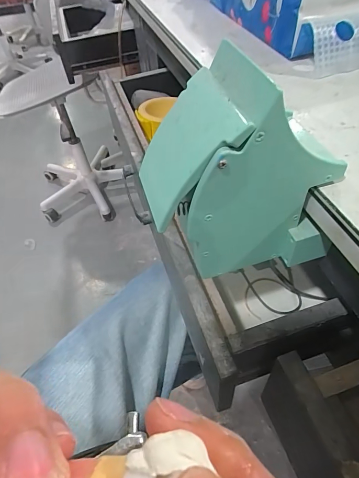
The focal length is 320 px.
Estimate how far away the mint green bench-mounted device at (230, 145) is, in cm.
22.9
